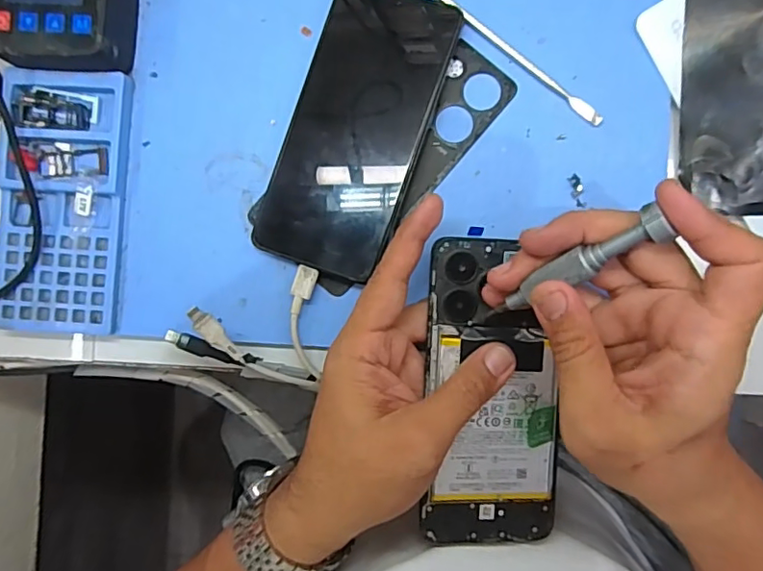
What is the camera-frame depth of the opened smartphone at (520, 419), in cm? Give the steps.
Edges: (497, 240), (485, 543)
Real size across the line of sight ≈ 16.3 cm
Size in the image = sqrt((497 - 485)^2 + (543 - 240)^2) = 303 px
Focal length ≈ 550 px
Distance from the camera = focal length * real size / size in the image = 550 * 16.3 / 303 = 29.6 cm
